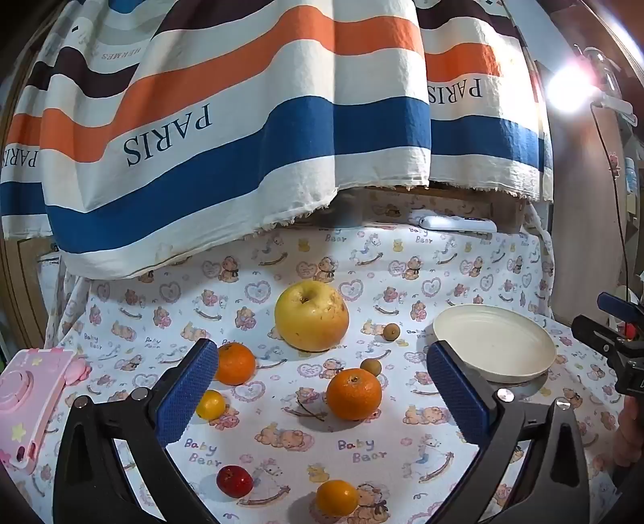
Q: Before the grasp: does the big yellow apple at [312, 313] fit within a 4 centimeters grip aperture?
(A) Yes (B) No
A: B
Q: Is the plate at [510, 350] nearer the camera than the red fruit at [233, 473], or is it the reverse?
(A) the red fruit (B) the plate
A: A
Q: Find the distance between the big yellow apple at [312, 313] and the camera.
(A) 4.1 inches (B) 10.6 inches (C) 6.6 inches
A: B
